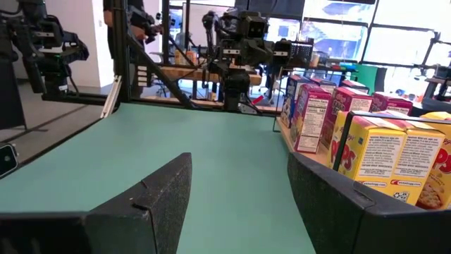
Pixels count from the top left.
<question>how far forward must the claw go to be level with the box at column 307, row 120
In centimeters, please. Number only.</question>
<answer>31.2</answer>
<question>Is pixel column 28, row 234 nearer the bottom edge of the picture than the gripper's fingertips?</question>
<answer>Yep</answer>
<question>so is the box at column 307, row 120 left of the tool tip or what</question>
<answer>Nope</answer>
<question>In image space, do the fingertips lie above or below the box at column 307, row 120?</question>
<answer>Below</answer>
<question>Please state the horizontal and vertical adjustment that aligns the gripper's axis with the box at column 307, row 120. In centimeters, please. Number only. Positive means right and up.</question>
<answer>14.5, -8.8</answer>
